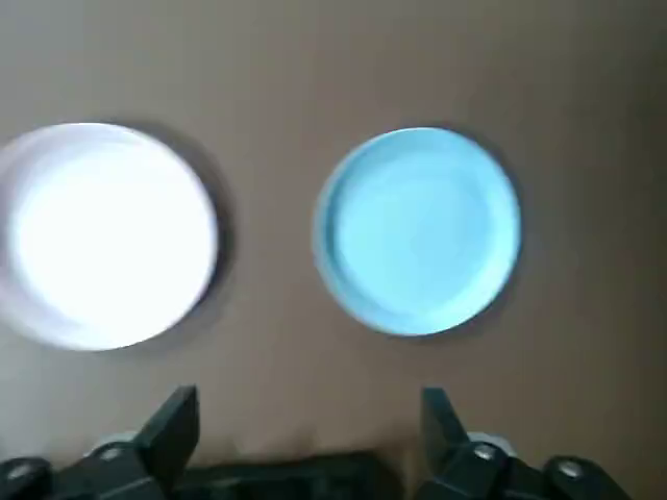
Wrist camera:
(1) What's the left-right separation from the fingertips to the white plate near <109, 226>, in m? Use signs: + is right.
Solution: -0.186
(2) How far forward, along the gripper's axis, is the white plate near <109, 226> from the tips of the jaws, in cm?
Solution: 19.7
